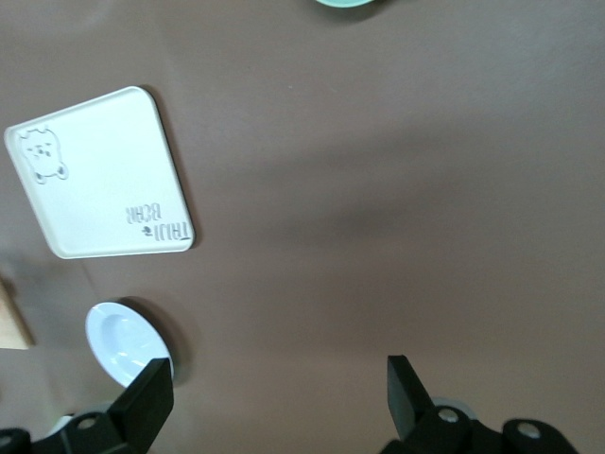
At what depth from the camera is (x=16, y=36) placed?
0.608 m

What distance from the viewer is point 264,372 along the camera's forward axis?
0.651 metres

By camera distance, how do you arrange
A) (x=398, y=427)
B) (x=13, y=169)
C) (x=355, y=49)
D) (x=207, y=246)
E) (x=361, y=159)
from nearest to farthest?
(x=398, y=427), (x=355, y=49), (x=361, y=159), (x=207, y=246), (x=13, y=169)

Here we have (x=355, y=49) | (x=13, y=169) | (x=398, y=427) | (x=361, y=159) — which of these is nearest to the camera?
(x=398, y=427)

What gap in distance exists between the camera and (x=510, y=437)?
0.094 m

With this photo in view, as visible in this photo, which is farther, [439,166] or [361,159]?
[361,159]

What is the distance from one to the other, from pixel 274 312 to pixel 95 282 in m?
0.416

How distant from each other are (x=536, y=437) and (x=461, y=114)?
372 mm

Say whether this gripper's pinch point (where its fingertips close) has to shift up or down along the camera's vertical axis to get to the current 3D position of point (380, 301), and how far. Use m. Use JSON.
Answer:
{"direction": "down", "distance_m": 0.042}

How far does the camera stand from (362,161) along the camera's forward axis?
457 millimetres

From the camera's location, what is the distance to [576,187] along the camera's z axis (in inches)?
14.96

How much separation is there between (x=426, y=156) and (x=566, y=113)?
13.9 cm

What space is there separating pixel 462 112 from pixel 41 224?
790 millimetres

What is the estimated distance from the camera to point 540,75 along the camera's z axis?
36.0 centimetres

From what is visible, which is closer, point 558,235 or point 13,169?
point 558,235

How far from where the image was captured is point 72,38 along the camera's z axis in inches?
22.26

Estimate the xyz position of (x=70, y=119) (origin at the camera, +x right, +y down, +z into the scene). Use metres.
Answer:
(-0.399, -0.186, 0.618)

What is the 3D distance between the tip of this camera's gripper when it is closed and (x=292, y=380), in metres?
0.508

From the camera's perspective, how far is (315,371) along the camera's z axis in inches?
23.74

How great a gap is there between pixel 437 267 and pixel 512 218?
0.105m

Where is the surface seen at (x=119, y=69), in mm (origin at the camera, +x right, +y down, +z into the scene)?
(-282, -242, 551)

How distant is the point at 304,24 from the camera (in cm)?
42.9

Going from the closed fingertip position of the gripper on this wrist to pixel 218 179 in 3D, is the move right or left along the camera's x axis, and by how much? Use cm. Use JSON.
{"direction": "left", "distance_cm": 11.8}

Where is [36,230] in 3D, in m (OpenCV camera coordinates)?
(-0.571, 0.004, 0.771)

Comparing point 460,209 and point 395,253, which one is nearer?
point 460,209

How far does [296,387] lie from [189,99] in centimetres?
49.6

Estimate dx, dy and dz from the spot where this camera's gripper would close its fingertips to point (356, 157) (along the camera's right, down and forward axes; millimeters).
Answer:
(76, -149, 294)
